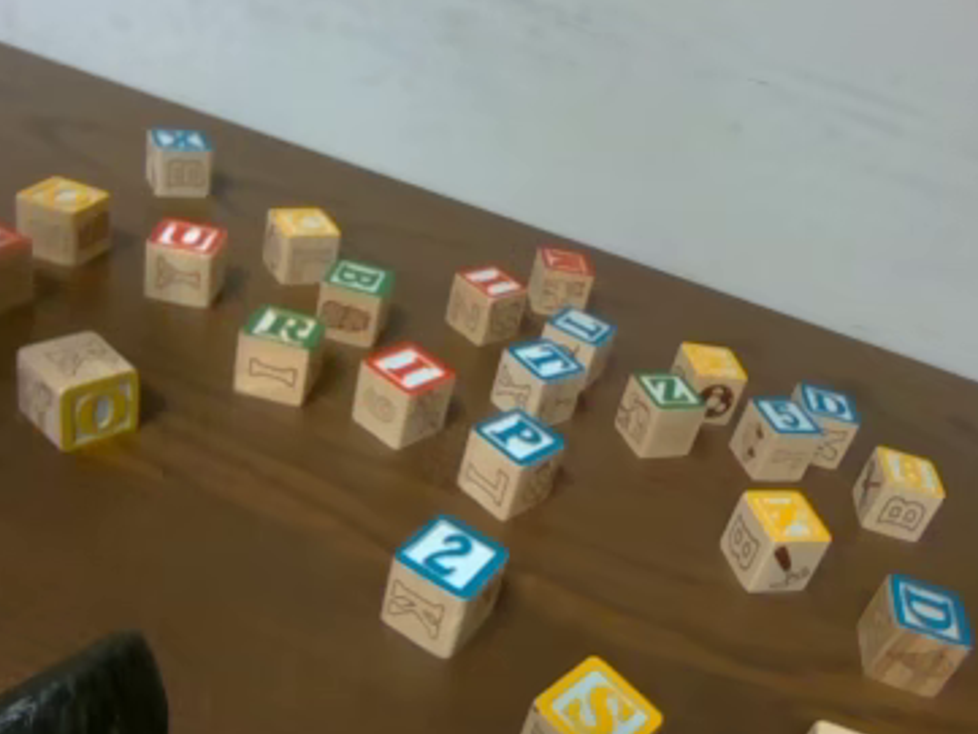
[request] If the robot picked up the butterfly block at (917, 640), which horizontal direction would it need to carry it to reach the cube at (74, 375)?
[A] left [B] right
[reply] [A]
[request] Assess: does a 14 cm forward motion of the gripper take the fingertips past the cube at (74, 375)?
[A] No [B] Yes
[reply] [A]
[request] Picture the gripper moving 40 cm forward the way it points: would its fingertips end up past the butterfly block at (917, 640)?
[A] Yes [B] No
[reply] [A]
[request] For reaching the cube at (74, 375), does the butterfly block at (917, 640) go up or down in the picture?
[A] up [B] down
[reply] [A]
